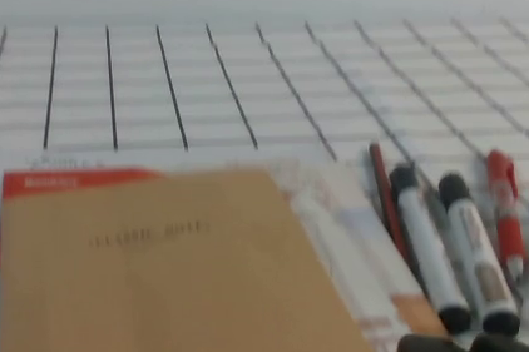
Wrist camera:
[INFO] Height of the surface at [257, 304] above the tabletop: 0.036m
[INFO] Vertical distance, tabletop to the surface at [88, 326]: 0.034m
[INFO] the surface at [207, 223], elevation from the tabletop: 0.037m
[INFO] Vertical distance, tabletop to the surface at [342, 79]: 0.000m
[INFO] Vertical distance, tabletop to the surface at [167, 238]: 0.036m
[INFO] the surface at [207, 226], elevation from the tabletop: 0.036m
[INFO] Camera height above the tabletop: 0.230m
